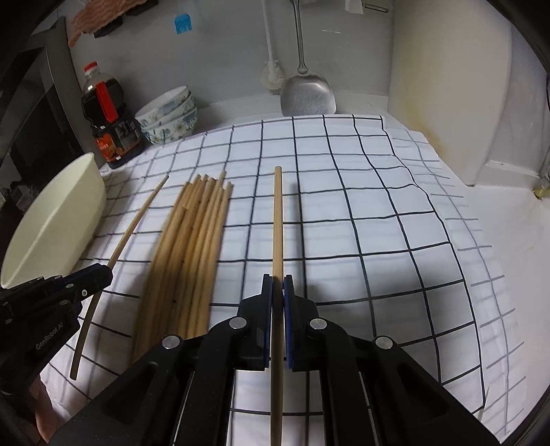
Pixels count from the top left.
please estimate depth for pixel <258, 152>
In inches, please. Depth: 10.8 inches.
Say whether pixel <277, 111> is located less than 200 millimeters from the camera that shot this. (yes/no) No.
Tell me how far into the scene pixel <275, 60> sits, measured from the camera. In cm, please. 30.2 centimeters or so.
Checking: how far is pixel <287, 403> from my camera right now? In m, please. Maybe 0.100 meters.
